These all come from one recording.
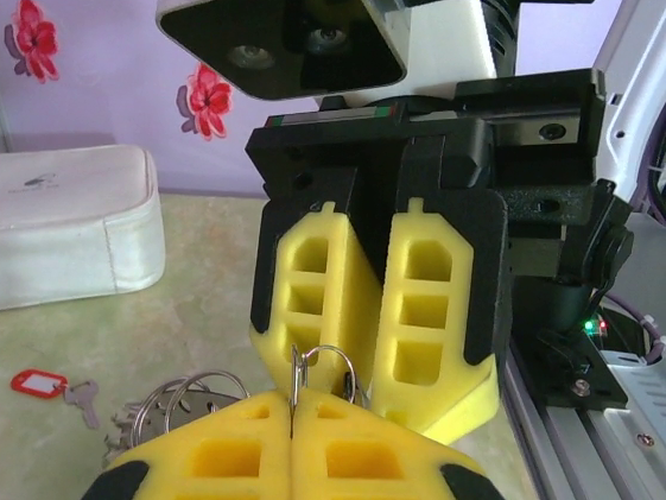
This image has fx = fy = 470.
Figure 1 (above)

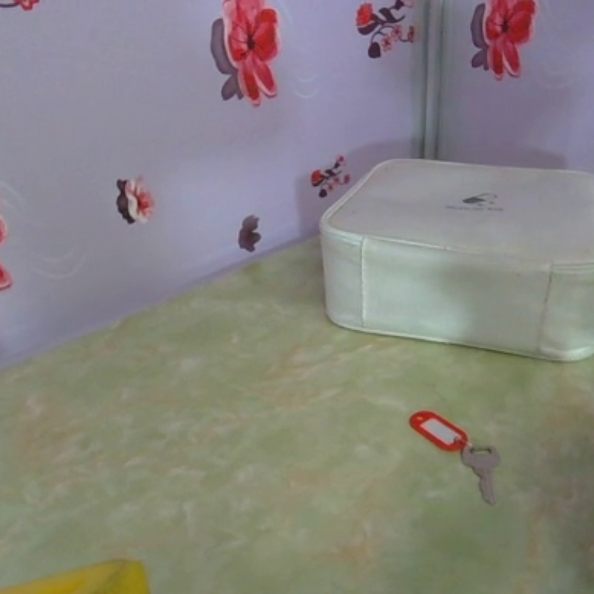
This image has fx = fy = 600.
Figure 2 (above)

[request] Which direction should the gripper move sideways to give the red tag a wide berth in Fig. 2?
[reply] left
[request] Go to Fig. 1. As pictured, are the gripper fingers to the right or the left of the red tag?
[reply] right
